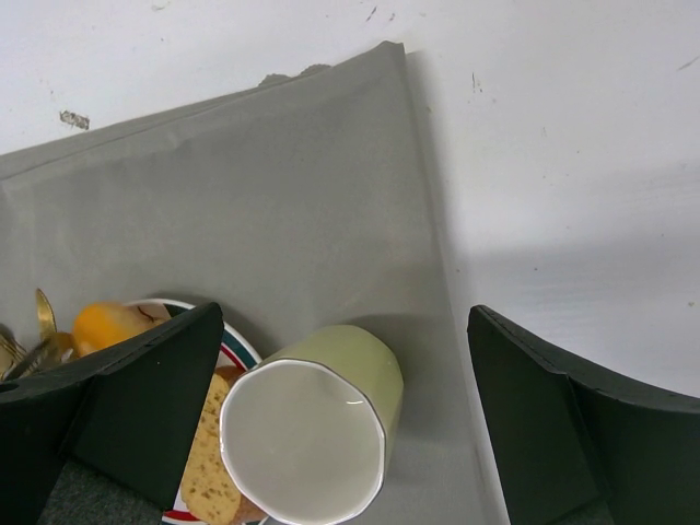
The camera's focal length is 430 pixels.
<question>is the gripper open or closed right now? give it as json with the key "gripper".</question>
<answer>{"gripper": "open"}</answer>
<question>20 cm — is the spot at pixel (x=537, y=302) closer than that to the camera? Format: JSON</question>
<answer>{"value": false}</answer>
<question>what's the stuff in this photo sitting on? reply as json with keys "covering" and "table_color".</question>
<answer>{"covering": "grey cloth", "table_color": "white"}</answer>
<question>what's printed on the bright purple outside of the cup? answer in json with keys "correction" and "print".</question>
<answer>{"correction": "the cup isn't purple, it's pale yellow-green on the outside", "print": "none visible"}</answer>
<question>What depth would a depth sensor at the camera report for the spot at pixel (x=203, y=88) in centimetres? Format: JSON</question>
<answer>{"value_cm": 32.4}</answer>
